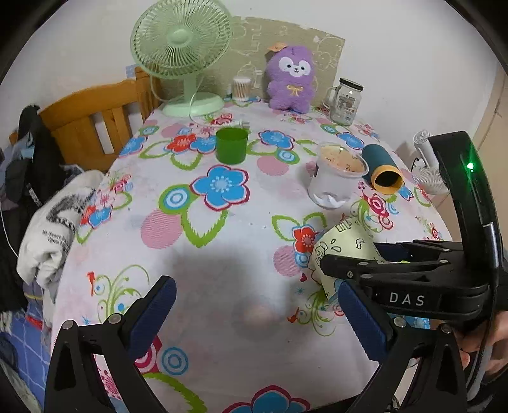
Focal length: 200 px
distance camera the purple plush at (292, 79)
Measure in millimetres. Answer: 422 mm or so.
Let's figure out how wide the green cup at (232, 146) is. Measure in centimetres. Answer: About 5.0 cm across.
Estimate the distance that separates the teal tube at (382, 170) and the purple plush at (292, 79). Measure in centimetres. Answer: 35.2 cm or so.
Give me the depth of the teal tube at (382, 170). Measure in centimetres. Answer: Looks like 28.0 cm.
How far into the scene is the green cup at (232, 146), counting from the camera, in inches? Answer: About 11.0 in.
